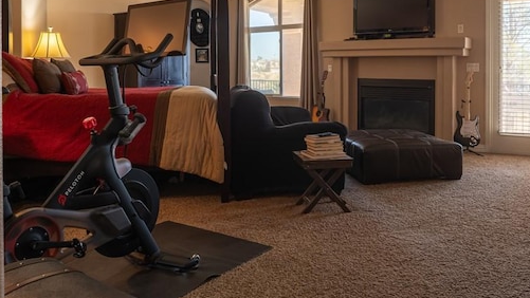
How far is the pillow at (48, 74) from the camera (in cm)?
364.6
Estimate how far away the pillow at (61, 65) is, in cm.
403.9
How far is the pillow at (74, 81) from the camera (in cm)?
377.5
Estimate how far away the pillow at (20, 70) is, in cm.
356.4
